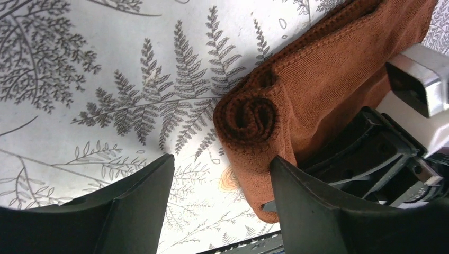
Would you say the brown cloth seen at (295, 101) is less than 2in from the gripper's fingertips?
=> No
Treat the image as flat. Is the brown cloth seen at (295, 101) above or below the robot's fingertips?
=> Above
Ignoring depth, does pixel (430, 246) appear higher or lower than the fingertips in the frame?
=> Lower
